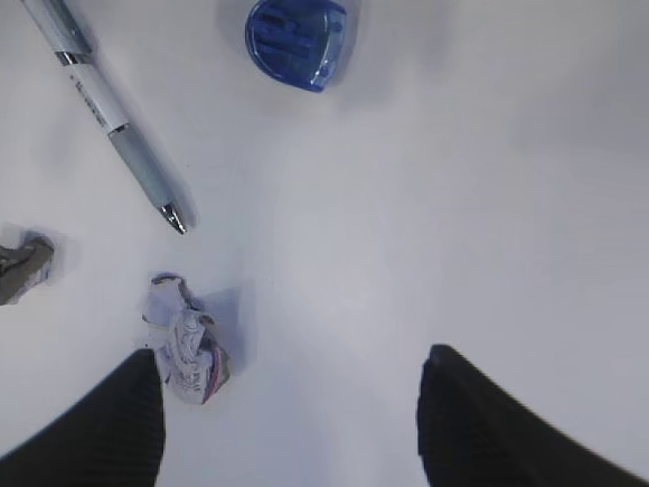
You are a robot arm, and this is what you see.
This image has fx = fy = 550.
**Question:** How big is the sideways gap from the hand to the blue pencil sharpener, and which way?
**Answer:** 0.006 m to the right.

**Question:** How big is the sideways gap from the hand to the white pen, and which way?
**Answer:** 0.098 m to the left.

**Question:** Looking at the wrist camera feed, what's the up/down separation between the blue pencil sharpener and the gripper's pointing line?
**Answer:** 0.058 m up.

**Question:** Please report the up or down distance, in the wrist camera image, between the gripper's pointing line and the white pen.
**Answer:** 0.065 m up.

